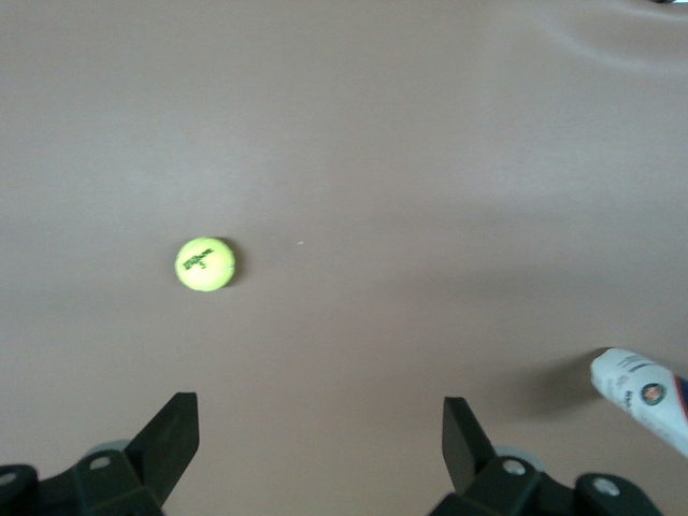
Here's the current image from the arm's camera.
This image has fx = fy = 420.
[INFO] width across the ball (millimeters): 71
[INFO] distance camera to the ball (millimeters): 505
